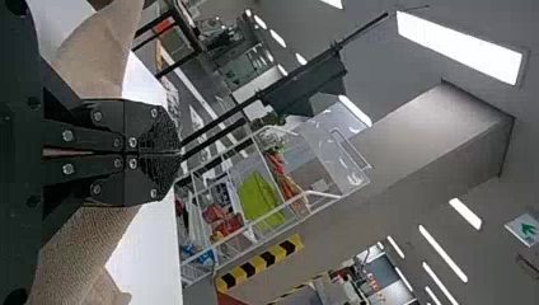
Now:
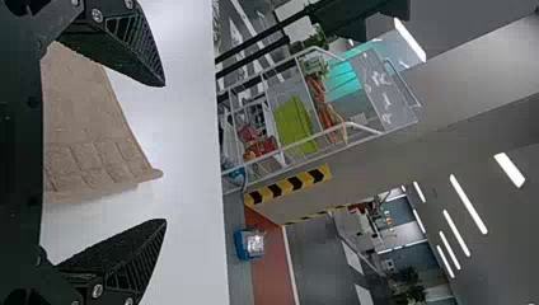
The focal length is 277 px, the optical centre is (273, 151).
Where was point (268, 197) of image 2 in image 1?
[242, 278]
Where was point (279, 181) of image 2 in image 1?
[250, 258]
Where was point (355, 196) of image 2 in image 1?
[331, 262]
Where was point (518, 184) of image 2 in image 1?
[477, 227]
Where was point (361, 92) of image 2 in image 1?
[316, 160]
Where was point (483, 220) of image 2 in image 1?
[460, 267]
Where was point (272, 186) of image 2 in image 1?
[245, 265]
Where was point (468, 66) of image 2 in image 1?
[403, 128]
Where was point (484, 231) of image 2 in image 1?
[465, 279]
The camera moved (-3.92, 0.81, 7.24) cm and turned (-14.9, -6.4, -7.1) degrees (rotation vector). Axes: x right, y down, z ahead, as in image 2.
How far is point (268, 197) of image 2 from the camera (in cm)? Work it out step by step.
Match in image 1: (242, 278)
Lens distortion: small
Corrected for the turn = (242, 278) rotated by (14.9, 6.4, 7.1) degrees = (264, 195)
Shift in x = 264 − 268 = -4 px, too small to triangulate
Depth ≈ 242.0 cm
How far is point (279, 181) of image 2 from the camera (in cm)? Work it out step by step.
Match in image 1: (250, 258)
Lens distortion: small
Corrected for the turn = (250, 258) rotated by (14.9, 6.4, 7.1) degrees = (274, 179)
Shift in x = 274 − 279 = -5 px, too small to triangulate
Depth ≈ 235.3 cm
